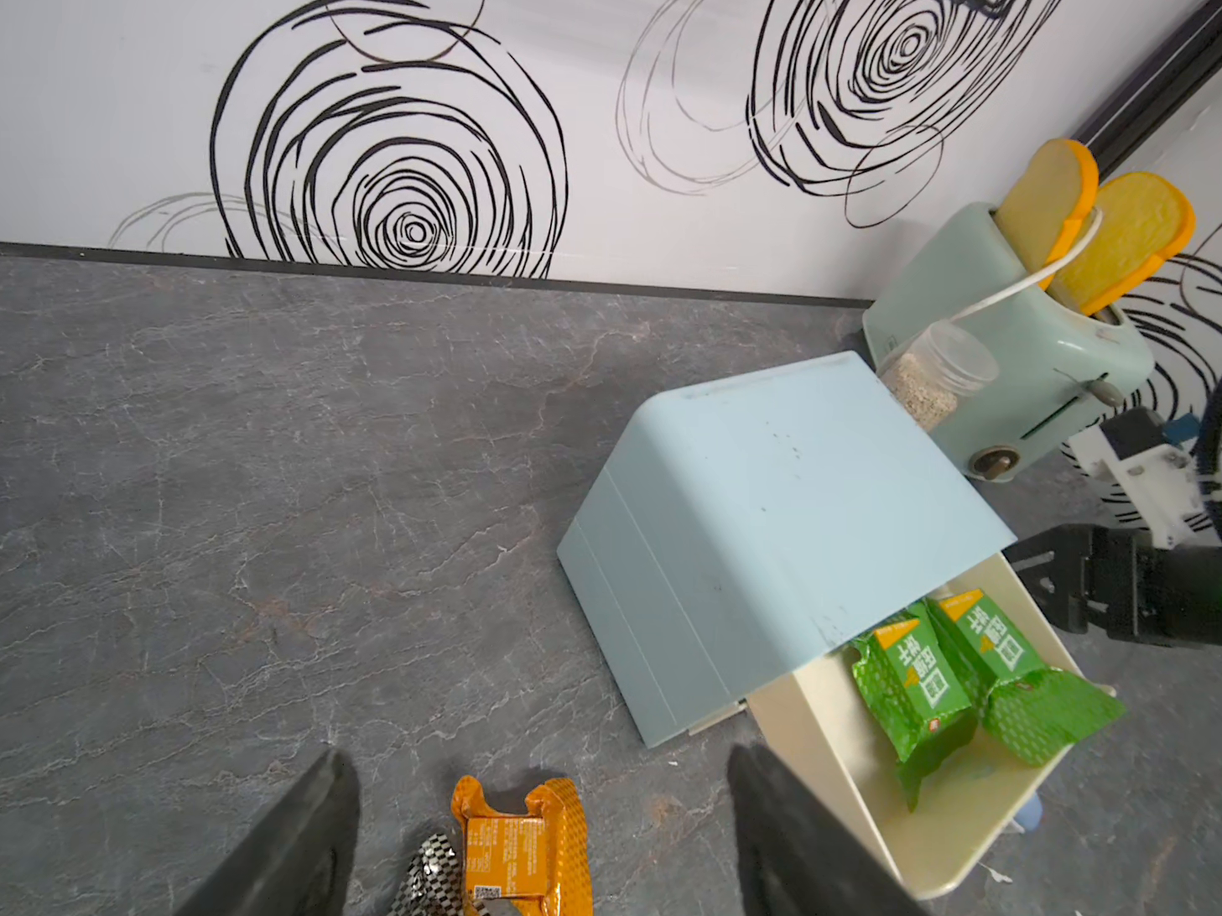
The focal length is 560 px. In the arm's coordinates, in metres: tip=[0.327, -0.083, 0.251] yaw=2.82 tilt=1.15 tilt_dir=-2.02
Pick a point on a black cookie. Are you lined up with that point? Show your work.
Black cookie: at (420, 892)
Spot straight below the gripper: (411, 871)
Gap right in the picture ~ 0.005 m
Gap up in the picture ~ -0.009 m
Picture right, in the arm's axes = (cos(yaw), sin(yaw)) = (cos(2.82), sin(2.82)) = (-0.949, 0.316)
Picture up, in the arm's axes = (-sin(yaw), cos(yaw)) = (-0.316, -0.949)
Move = gap right * picture right + gap up * picture up = 0.005 * (-0.949, 0.316) + (-0.009) * (-0.316, -0.949) = (-0.002, 0.010) m
New position = tip + move = (0.327, -0.083) + (-0.002, 0.010) = (0.325, -0.073) m
Length of the move = sqrt((-0.002)**2 + 0.010**2) = 0.010 m
Lined up (within 0.02 m)? 0.010 < 0.02, so yes
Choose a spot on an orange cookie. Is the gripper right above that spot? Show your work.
Orange cookie: at (525, 859)
Spot straight below the gripper: (411, 871)
Gap right in the picture ~ 0.055 m
Gap up in the picture ~ 0.005 m
Picture right, in the arm's axes = (cos(yaw), sin(yaw)) = (cos(2.82), sin(2.82)) = (-0.949, 0.316)
Picture up, in the arm's axes = (-sin(yaw), cos(yaw)) = (-0.316, -0.949)
Move = gap right * picture right + gap up * picture up = 0.055 * (-0.949, 0.316) + 0.005 * (-0.316, -0.949) = (-0.054, 0.013) m
New position = tip + move = (0.327, -0.083) + (-0.054, 0.013) = (0.273, -0.070) m
Length of the move = sqrt((-0.054)**2 + 0.013**2) = 0.056 m
Lined up (within 0.02 m)? 0.056 >= 0.02, so no
